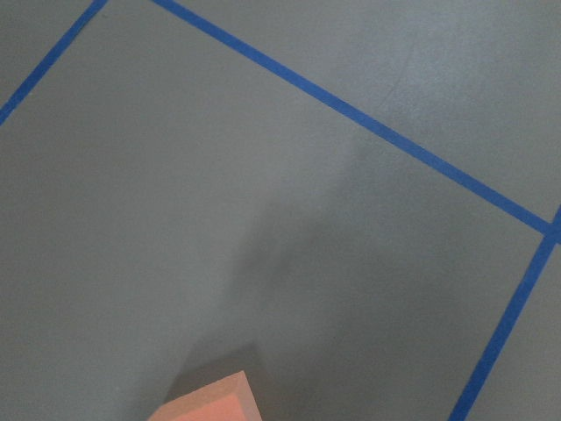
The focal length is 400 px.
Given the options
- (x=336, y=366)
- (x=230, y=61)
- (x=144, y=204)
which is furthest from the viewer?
(x=230, y=61)

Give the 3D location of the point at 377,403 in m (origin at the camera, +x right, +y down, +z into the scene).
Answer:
(0.067, 0.134, 0.278)

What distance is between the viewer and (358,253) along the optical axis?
0.298m

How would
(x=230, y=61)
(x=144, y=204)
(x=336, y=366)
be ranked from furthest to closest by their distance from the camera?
(x=230, y=61) → (x=144, y=204) → (x=336, y=366)

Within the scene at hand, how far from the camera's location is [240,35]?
0.330m

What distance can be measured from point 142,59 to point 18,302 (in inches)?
8.09

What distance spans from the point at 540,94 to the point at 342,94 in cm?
15.9

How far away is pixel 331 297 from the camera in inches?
11.46

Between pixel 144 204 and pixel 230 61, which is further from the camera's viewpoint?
pixel 230 61

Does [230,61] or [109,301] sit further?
[230,61]

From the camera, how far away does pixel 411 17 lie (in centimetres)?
33.5

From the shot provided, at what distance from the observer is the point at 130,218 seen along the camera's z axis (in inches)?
11.83

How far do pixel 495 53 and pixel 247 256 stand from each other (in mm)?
259

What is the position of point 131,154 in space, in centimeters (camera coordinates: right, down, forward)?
(-11.5, -4.2, 31.0)

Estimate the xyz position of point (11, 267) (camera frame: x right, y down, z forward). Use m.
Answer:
(-0.195, 0.043, 0.293)

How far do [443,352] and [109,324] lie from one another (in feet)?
0.778

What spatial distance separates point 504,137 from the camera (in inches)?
12.42

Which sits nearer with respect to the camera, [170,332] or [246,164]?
[170,332]

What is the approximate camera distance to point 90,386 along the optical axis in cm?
27.8

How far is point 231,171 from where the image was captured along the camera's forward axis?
1.012 feet

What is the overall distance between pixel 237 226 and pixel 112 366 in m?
0.130

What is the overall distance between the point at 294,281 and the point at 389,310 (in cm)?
7.1

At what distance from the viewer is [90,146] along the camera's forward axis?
12.24 inches
